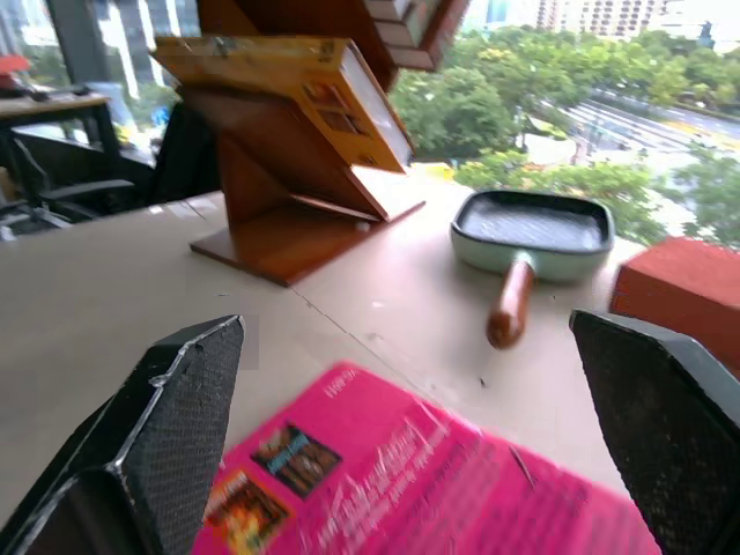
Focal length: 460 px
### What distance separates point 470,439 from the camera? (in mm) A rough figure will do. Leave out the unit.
246

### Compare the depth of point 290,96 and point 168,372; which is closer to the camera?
point 168,372

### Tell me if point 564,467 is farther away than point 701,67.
Nope.

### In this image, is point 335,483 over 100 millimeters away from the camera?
Yep.

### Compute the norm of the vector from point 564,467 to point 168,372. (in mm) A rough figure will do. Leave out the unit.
242

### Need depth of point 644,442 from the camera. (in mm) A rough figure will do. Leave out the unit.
75

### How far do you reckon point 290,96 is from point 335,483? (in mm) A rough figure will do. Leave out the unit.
308

